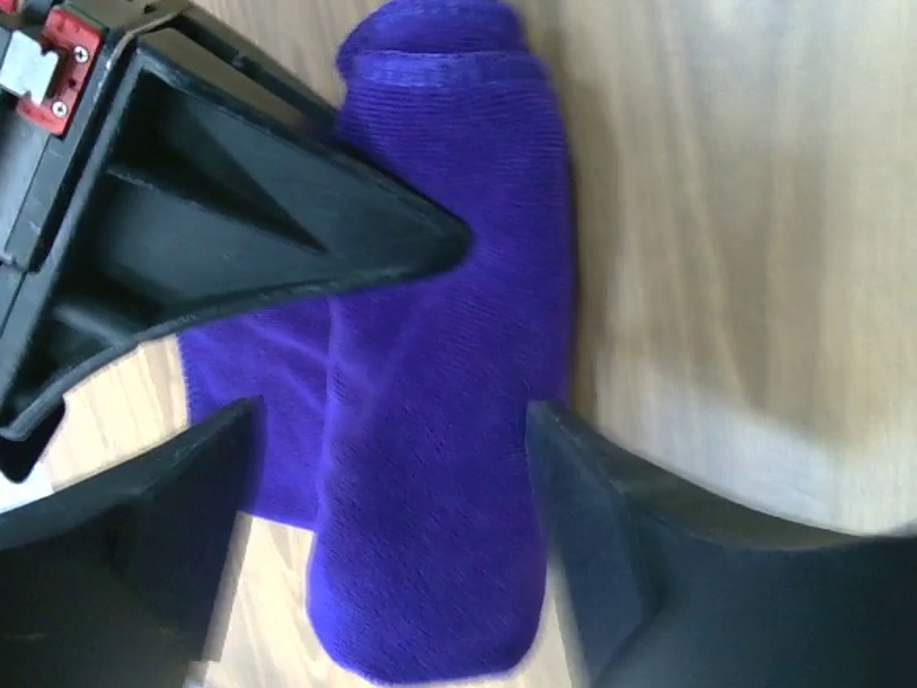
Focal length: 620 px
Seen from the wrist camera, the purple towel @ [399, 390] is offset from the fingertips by 0.1 centimetres to the right.
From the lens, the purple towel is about 15.2 centimetres away.
